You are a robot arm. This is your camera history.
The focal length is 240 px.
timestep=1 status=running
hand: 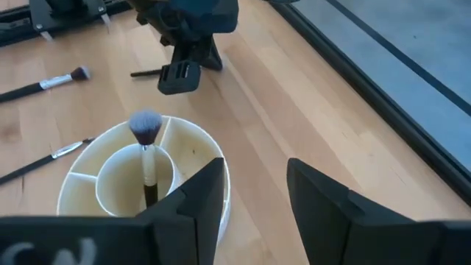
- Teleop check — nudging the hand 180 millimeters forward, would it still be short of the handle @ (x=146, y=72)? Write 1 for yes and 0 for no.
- 1
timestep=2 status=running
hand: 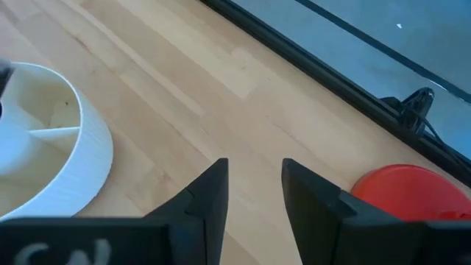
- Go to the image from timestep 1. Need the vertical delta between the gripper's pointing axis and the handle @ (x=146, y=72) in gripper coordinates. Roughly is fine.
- Up by 10 millimeters
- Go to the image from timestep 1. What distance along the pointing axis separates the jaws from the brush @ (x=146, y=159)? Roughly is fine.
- 79 millimeters
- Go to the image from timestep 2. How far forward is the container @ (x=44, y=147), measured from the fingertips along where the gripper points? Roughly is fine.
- 104 millimeters
